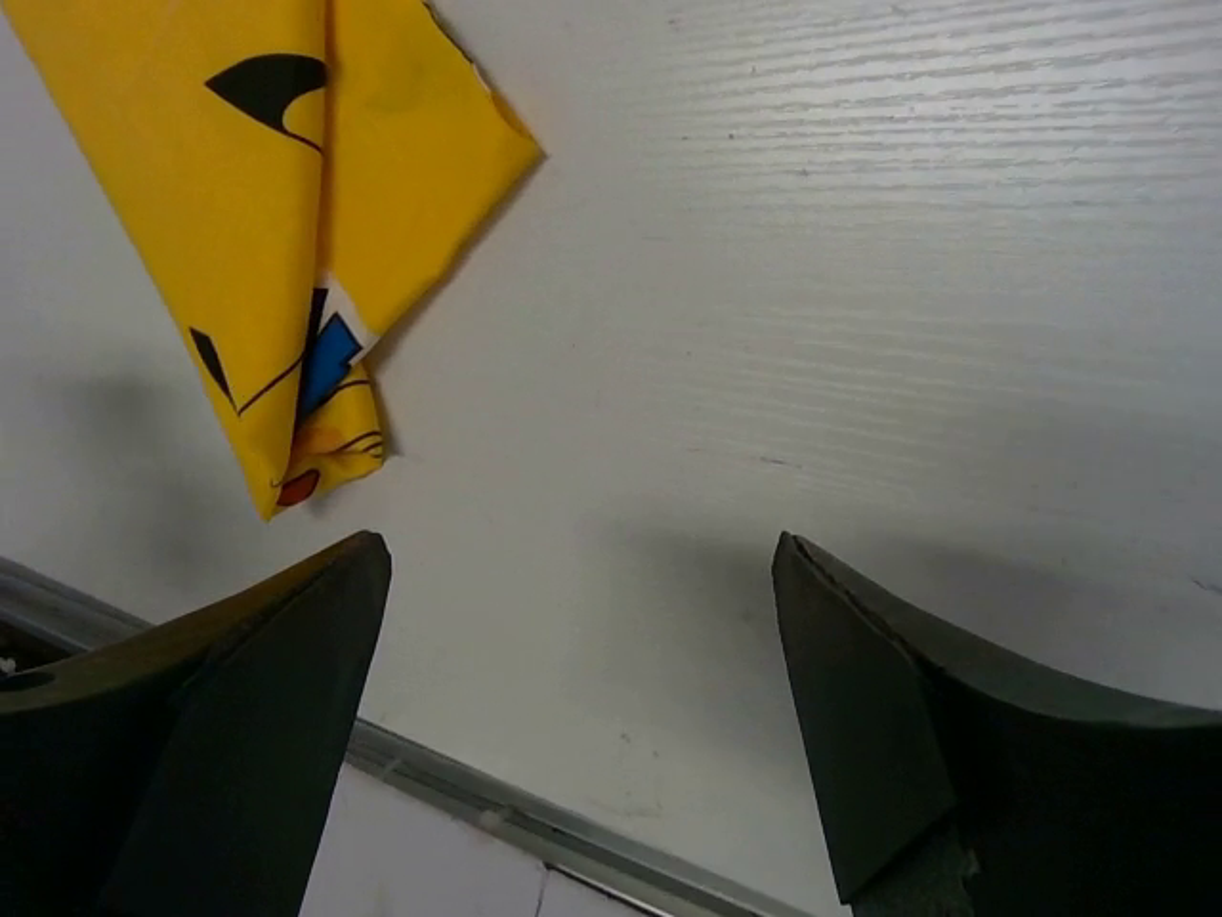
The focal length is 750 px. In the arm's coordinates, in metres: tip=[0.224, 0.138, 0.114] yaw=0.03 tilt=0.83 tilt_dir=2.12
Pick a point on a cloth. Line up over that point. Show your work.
Cloth: at (298, 157)
Spot straight below the gripper: (737, 474)
Offset right in the picture: about -0.158 m
Offset up in the picture: about 0.103 m
Picture right, in the arm's axes = (cos(yaw), sin(yaw)) = (cos(0.03), sin(0.03)) = (1.000, 0.030)
Picture up, in the arm's axes = (-sin(yaw), cos(yaw)) = (-0.030, 1.000)
Move = offset right * picture right + offset up * picture up = -0.158 * (1.000, 0.030) + 0.103 * (-0.030, 1.000) = (-0.161, 0.098) m
Goal = tip + move = (0.224, 0.138) + (-0.161, 0.098) = (0.063, 0.236) m
Length of the move = sqrt((-0.161)^2 + 0.098^2) = 0.188 m
Lined up to begin with (within 0.02 m)? 0.188 >= 0.02, so no
